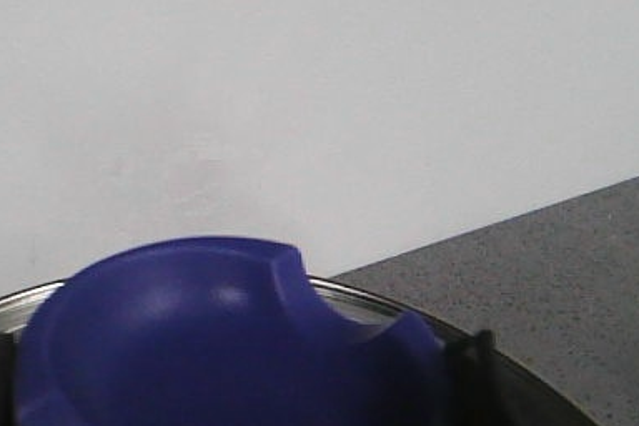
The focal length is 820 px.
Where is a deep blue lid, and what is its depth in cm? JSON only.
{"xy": [222, 416], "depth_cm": 11.3}
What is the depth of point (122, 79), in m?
0.380
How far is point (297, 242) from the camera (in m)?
0.467
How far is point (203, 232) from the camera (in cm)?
43.4
